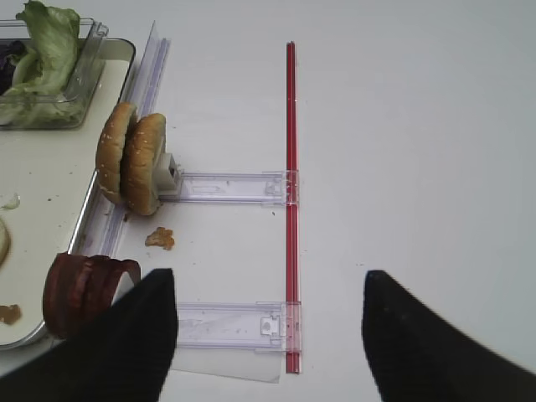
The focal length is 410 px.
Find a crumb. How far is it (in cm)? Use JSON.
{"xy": [161, 238], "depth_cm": 37.1}
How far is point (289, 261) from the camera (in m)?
0.36
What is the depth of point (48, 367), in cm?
7.1
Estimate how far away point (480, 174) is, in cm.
40.9
